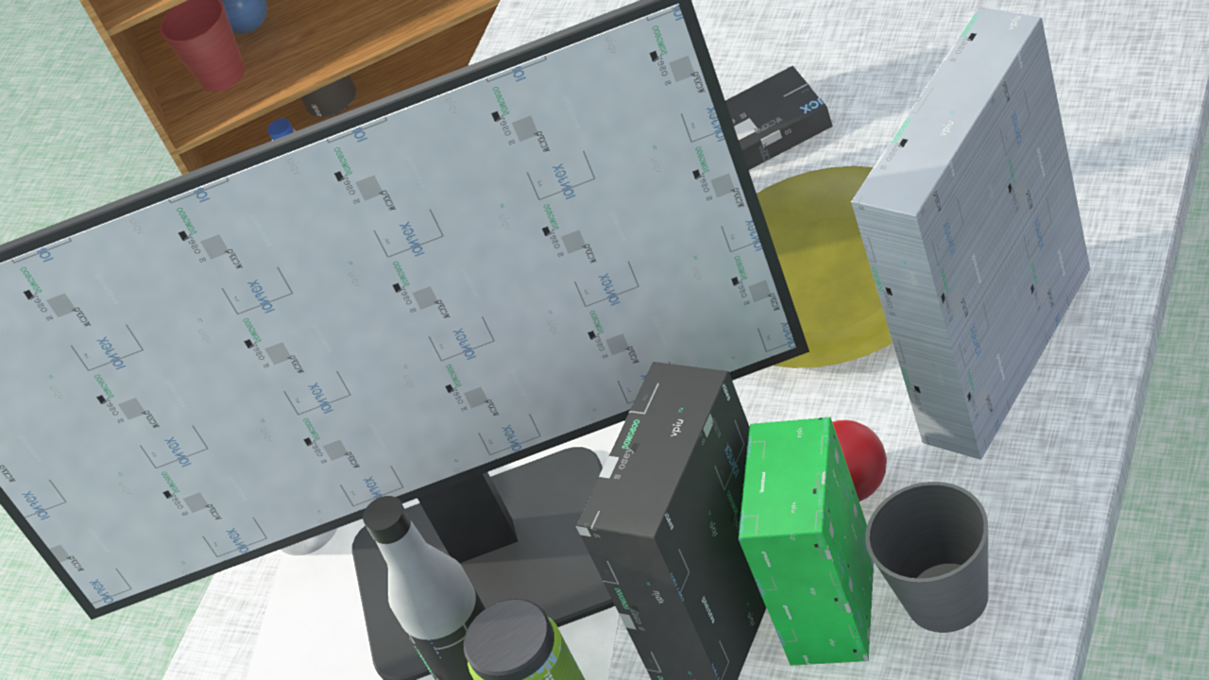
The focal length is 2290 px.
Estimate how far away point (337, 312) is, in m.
1.625
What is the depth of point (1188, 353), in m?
2.665
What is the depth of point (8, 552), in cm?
300.2
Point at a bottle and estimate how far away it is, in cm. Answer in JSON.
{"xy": [424, 590], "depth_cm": 164.7}
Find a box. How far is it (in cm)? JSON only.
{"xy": [975, 230], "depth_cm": 167.6}
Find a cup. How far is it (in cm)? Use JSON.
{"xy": [930, 548], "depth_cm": 171.8}
